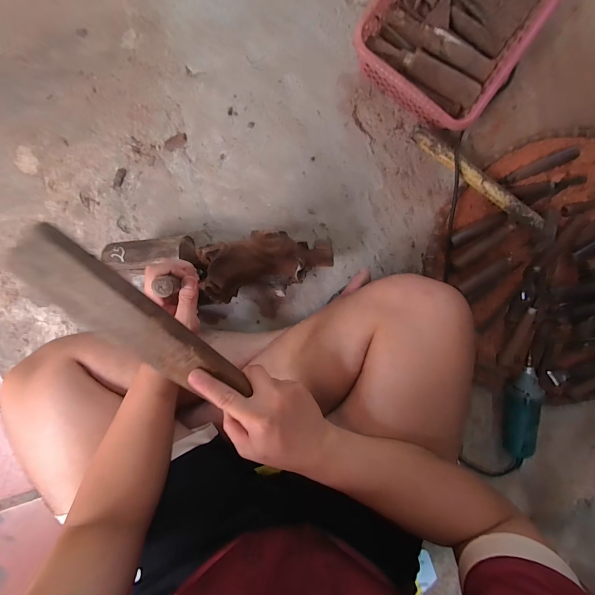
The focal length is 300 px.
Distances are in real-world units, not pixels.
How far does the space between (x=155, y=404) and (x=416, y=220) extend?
1.716 ft

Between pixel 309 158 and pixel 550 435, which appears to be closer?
pixel 309 158

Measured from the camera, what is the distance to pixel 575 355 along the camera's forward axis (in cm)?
57.8

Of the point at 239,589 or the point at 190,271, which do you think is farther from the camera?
the point at 190,271

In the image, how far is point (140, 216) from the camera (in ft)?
1.787

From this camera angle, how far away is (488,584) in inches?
9.89

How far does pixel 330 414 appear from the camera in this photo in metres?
0.405

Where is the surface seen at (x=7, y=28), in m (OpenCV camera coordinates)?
(-0.480, -0.445, 0.494)

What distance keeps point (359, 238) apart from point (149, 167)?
15.84 inches

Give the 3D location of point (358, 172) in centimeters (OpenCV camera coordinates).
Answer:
(11.1, -22.7, 54.1)

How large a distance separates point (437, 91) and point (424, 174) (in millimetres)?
125

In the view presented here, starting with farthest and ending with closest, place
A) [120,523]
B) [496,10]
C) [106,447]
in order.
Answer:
[496,10] → [106,447] → [120,523]

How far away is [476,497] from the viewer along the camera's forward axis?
325mm

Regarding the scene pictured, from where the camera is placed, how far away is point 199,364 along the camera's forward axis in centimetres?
28.8

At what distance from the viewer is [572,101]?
530 mm

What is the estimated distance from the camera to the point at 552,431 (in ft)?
1.980

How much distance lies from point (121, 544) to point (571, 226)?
794 millimetres

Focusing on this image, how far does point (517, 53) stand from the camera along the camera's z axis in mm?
444

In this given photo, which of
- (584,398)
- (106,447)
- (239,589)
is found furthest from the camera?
(584,398)

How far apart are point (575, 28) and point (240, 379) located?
77.6 cm

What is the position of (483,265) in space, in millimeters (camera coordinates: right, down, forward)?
(345, -60, 554)

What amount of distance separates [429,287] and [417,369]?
0.330 ft

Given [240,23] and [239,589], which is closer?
[239,589]
